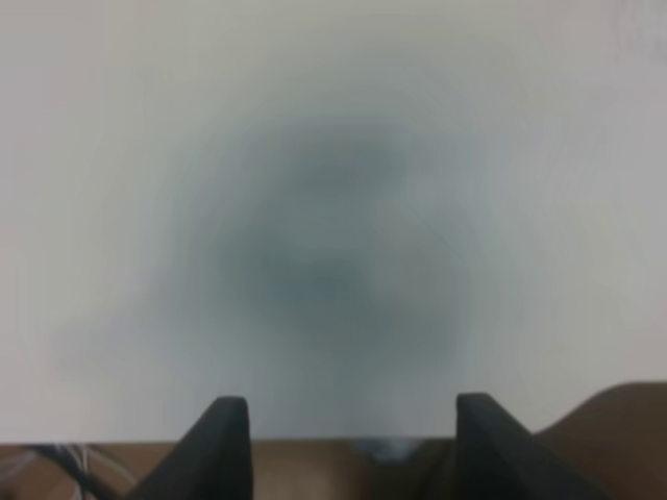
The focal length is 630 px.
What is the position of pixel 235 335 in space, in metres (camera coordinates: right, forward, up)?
(-0.050, 0.306, -0.040)

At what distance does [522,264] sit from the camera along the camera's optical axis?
0.33 meters

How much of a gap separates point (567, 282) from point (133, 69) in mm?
248

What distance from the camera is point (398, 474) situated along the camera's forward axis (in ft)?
0.98

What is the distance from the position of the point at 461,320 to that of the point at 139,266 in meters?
0.16

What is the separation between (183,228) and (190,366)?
0.07 m

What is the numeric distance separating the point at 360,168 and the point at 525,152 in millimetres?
93

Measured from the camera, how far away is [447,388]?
30.9 centimetres

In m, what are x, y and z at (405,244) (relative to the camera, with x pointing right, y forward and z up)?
(0.034, 0.324, 0.005)

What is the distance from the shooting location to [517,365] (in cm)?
31.5

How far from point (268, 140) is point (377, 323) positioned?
0.11m

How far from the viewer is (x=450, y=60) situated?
35.1 cm

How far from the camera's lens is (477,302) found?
322 mm

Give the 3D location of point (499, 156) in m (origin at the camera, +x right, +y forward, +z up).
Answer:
(0.087, 0.344, 0.053)

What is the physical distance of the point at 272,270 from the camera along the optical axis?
0.32 metres

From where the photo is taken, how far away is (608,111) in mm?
354

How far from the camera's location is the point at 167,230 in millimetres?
314
